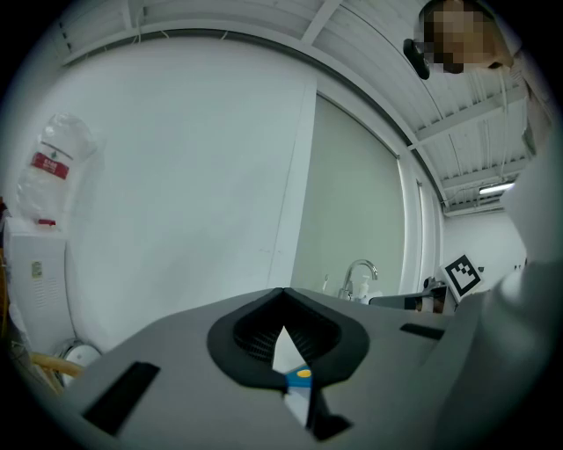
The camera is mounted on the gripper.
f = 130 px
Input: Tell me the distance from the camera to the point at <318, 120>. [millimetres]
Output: It's 876 millimeters away.
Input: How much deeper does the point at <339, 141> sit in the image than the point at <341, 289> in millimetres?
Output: Close to 376 millimeters.
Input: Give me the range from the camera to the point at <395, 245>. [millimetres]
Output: Around 1144 millimeters.
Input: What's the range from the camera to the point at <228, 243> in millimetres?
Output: 442 millimeters or so.
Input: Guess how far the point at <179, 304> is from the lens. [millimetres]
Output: Somewhere near 352 millimeters.
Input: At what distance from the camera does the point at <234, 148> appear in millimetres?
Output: Estimated at 480 millimeters.
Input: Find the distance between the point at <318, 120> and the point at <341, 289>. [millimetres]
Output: About 1182 millimeters.
